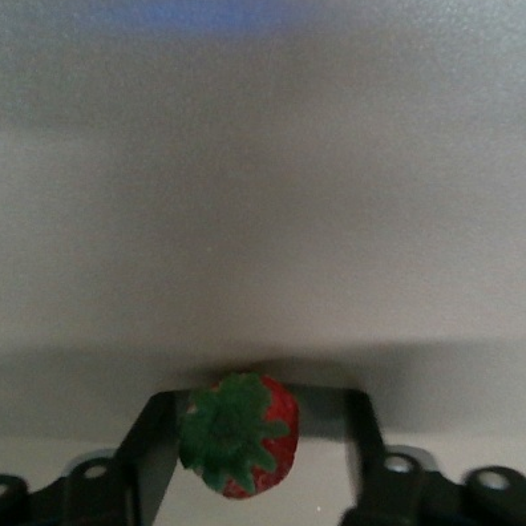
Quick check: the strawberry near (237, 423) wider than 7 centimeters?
No.
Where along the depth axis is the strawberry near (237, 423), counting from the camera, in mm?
133 millimeters.
